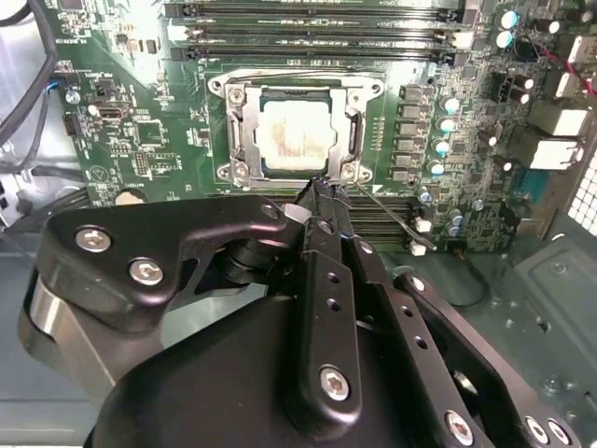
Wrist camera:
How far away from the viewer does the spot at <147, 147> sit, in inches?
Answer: About 9 inches.
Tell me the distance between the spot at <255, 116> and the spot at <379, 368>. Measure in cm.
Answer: About 17 centimetres.
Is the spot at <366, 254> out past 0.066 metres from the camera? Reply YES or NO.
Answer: YES.
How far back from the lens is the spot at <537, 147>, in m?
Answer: About 0.21 metres.
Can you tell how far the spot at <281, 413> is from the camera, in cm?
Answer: About 6 centimetres.
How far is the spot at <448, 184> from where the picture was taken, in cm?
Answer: About 25 centimetres.
